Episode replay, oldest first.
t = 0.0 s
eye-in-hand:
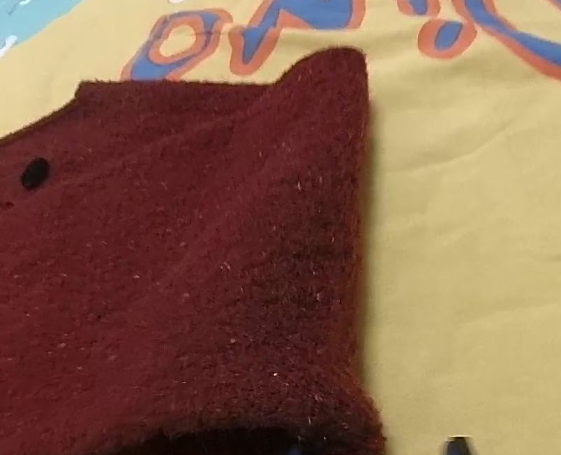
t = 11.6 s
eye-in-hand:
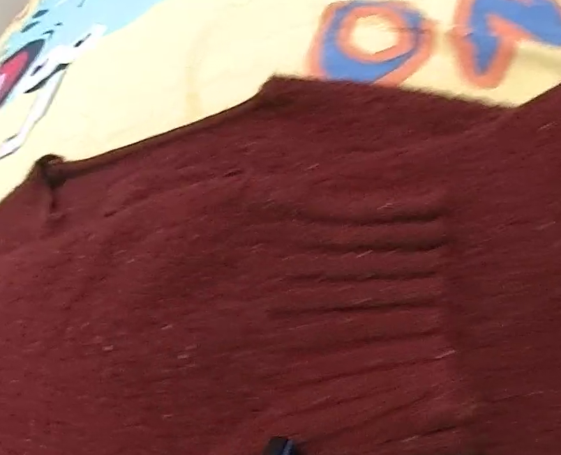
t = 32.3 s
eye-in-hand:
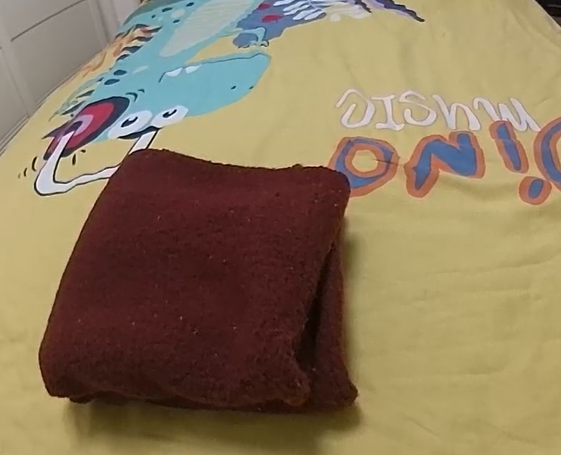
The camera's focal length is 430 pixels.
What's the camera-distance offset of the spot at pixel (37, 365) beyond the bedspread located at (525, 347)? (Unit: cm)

roughly 10.4 cm

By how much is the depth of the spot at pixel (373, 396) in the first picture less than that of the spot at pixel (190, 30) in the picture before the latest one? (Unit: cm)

20.7 cm

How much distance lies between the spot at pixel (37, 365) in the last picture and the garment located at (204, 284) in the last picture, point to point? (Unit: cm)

roughly 23.1 cm

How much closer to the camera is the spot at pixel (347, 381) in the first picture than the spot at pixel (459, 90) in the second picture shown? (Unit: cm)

8.3 cm

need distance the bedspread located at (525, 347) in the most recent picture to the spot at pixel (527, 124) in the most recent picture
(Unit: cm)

roughly 36.5 cm

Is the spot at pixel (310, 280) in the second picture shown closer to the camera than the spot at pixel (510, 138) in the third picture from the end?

yes

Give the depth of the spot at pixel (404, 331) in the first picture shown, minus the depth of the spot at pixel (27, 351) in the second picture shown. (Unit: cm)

-4.4 cm

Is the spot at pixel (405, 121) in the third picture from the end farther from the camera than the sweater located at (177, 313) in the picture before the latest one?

yes

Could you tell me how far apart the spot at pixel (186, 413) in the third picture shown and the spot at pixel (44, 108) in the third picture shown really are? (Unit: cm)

roughly 107.3 cm

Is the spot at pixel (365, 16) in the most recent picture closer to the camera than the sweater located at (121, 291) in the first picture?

no

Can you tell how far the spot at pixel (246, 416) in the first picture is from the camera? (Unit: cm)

roughly 11.2 cm

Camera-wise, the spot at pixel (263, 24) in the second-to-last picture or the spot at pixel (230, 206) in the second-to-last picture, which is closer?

the spot at pixel (230, 206) in the second-to-last picture

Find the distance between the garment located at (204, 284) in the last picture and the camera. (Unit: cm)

roughly 30.0 cm

